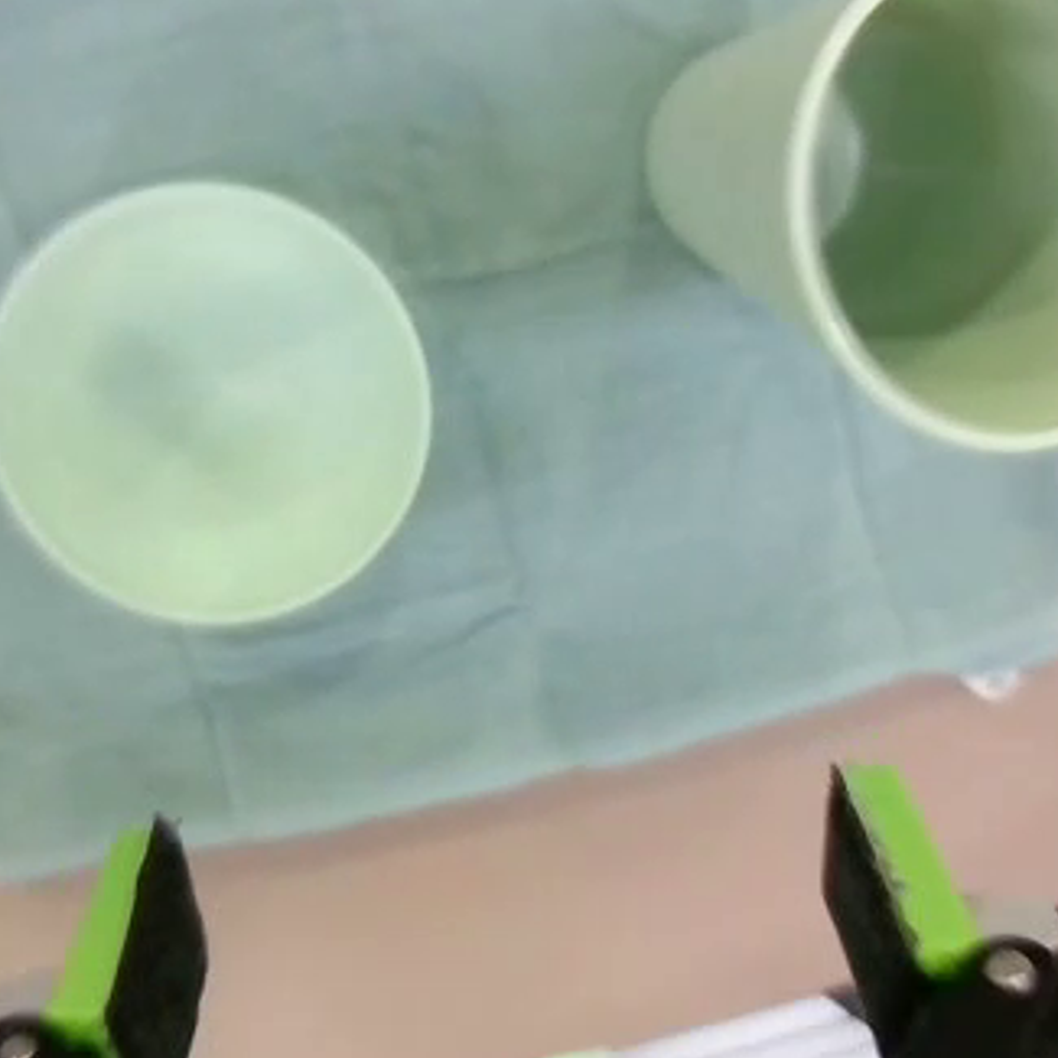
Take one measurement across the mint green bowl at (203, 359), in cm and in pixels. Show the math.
Physical size ~ 11.7 cm
Edge pixels: (205, 183), (205, 623)
Size in the image = 623 - 183 = 440 px
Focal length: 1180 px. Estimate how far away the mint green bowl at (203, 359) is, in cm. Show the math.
Depth = focal length * physical size / size in the image = 1180 * 11.7 / 440 = 31.4 cm
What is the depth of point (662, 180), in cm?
31.9
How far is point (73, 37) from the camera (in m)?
0.32
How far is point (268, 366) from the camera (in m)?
0.32
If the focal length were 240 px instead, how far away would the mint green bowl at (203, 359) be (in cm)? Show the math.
Depth = focal length * physical size / size in the image = 240 * 11.7 / 440 = 6.4 cm
